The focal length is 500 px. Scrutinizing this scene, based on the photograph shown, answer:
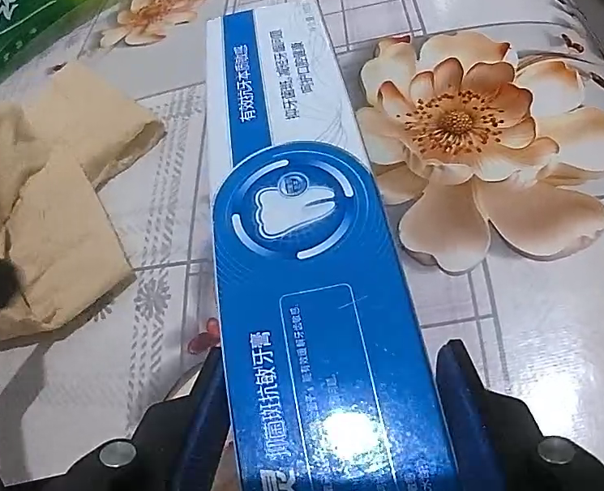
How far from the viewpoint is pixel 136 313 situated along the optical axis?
0.571 feet

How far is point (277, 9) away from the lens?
179mm

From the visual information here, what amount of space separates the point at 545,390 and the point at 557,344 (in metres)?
0.014

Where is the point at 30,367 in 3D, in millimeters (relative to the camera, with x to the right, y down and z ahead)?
(-109, 49, 175)

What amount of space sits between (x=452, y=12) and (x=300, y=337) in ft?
0.577

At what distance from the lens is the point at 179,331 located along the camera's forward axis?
16.6 centimetres

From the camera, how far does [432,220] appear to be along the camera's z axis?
0.159 m

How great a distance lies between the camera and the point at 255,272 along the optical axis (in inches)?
4.84

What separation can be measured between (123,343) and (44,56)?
235 millimetres

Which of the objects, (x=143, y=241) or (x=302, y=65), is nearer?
(x=302, y=65)

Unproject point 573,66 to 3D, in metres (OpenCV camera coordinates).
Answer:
(0.112, -0.075, 0.176)

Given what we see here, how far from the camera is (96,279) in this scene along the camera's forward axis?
0.179m

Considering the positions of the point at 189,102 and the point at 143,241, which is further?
the point at 189,102

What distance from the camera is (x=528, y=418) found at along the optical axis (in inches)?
3.30

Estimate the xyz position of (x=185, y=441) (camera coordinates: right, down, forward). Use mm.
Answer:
(-22, 36, 85)

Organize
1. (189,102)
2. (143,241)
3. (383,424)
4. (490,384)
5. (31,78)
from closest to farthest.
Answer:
(383,424) < (490,384) < (143,241) < (189,102) < (31,78)

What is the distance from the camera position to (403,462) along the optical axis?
0.306 ft

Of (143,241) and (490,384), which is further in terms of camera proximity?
(143,241)

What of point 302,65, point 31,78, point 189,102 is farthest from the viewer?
point 31,78

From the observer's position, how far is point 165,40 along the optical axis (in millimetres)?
257

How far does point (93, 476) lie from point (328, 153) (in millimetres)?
103

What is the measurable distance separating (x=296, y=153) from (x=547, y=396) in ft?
0.326

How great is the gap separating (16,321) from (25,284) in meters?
0.020
